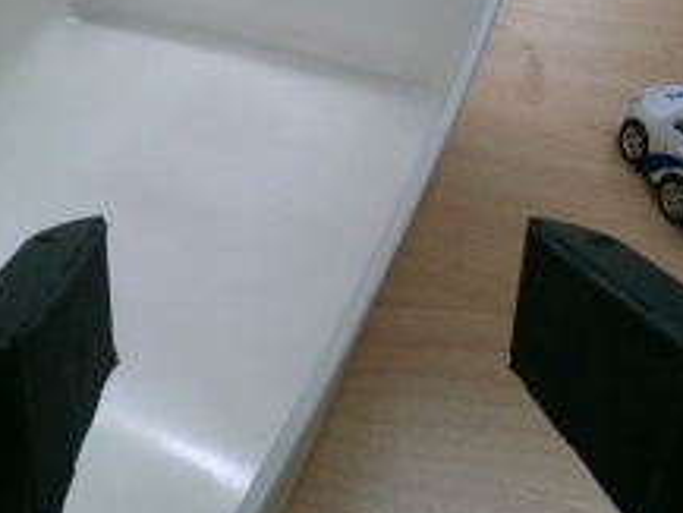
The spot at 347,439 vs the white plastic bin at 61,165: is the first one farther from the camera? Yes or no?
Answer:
No
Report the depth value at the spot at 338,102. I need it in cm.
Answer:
Approximately 27.3 centimetres
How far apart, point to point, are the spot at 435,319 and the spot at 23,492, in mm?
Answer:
Approximately 159 millimetres
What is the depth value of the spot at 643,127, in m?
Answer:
Approximately 0.247 metres
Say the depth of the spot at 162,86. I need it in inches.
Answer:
Approximately 10.8 inches
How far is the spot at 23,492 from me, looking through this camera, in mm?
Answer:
Approximately 68 millimetres
